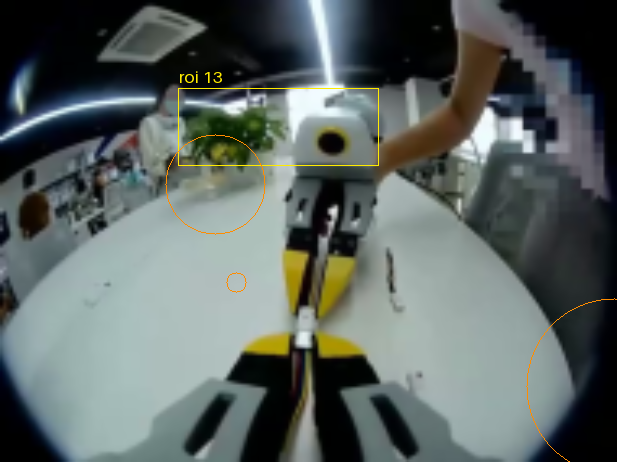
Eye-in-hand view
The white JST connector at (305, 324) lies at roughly thirteen centimetres from the camera.
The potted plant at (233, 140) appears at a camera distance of fifty-five centimetres.
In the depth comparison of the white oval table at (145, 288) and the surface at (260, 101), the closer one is the white oval table at (145, 288).
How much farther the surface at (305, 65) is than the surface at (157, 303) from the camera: three hundred twelve centimetres.
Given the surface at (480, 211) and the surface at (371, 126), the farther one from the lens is the surface at (480, 211).
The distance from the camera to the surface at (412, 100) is three hundred fifty-eight centimetres.
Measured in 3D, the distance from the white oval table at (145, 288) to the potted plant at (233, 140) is fifty-one centimetres.
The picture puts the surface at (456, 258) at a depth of twenty centimetres.
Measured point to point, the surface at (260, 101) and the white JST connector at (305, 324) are two hundred twenty-seven centimetres apart.
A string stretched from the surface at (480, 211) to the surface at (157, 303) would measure forty-nine centimetres.
